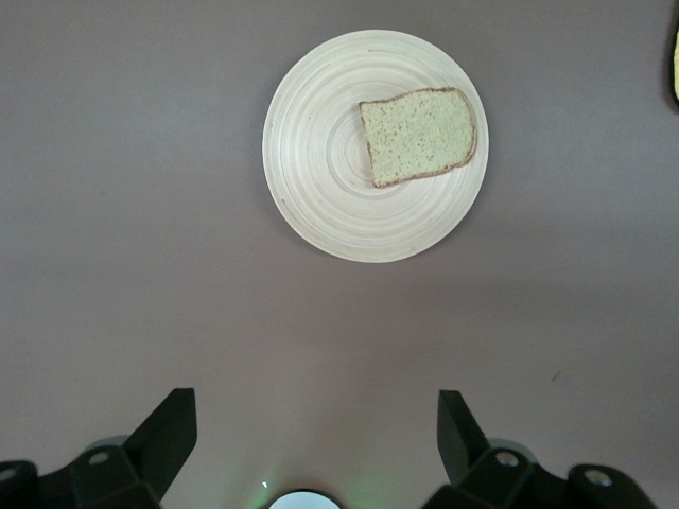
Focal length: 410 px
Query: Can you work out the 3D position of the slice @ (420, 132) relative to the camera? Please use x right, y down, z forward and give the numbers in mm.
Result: 103, -168, 543
